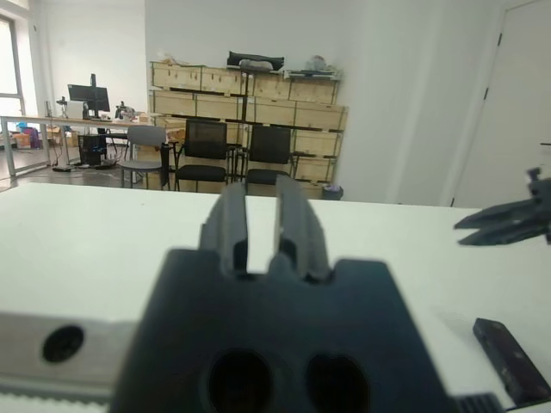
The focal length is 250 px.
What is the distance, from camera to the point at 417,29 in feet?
8.28

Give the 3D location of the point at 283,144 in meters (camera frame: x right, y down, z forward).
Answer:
(0.248, -0.669, 2.700)

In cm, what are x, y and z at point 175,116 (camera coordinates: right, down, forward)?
(-93.0, -99.8, 277.6)

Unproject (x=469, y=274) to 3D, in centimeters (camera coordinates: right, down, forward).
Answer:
(33.2, 10.5, 40.0)

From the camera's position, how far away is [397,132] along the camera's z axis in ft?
9.15

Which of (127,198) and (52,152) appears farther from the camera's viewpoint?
(52,152)

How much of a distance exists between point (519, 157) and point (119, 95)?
446.4 cm

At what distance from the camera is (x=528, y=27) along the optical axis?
2.08 metres

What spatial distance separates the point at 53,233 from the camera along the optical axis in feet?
1.37

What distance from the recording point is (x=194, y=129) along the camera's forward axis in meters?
2.58

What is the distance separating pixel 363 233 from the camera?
0.52 meters

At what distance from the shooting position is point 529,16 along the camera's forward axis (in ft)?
6.73

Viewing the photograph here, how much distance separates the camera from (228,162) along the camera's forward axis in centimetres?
280.4

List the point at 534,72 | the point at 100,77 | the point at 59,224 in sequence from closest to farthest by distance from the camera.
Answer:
1. the point at 59,224
2. the point at 534,72
3. the point at 100,77

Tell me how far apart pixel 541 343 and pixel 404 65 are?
10.145ft

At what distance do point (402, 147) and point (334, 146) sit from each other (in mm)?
737

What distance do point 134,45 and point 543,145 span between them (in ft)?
14.40

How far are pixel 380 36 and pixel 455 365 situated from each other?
3.19 m

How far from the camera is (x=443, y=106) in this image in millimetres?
2664

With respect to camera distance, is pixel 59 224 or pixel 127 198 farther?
pixel 127 198

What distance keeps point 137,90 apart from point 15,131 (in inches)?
74.90

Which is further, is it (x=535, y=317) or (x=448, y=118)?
(x=448, y=118)

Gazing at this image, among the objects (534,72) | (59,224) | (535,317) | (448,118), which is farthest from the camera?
(448,118)
